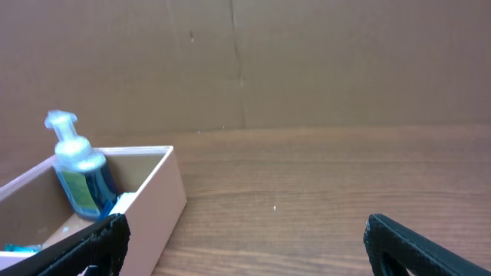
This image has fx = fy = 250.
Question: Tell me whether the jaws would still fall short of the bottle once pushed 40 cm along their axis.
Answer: no

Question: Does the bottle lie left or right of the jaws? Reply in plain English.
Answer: Relative to my fingers, the bottle is on my left.

